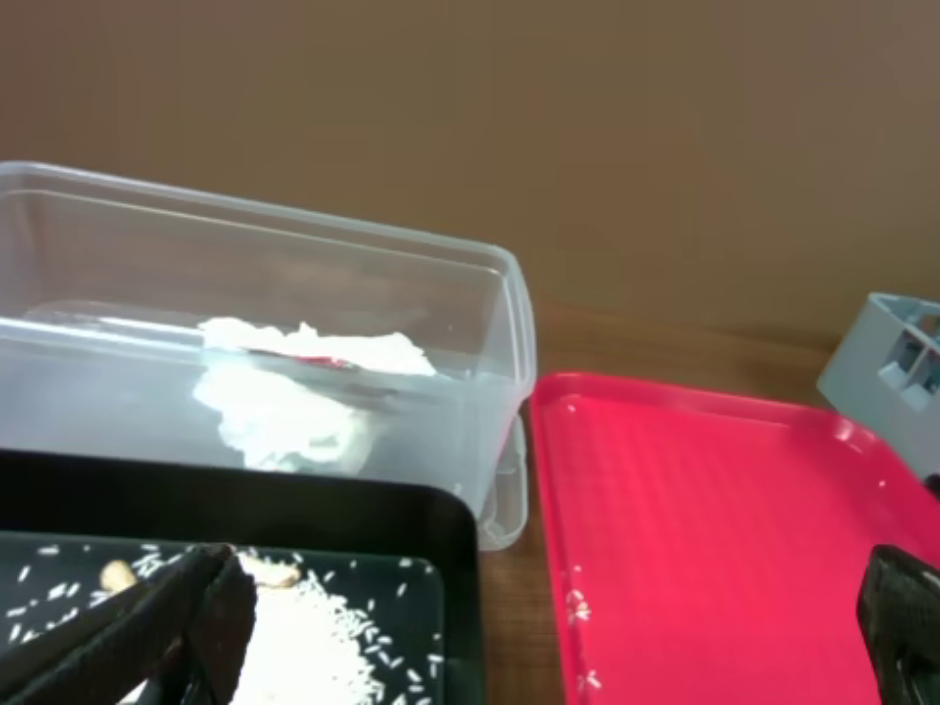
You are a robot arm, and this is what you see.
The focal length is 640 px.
Moving straight along its axis, the tool tip reaches the level of the red tray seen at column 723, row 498 after 11 in.
To grasp the red tray, the jaws have to slide right.
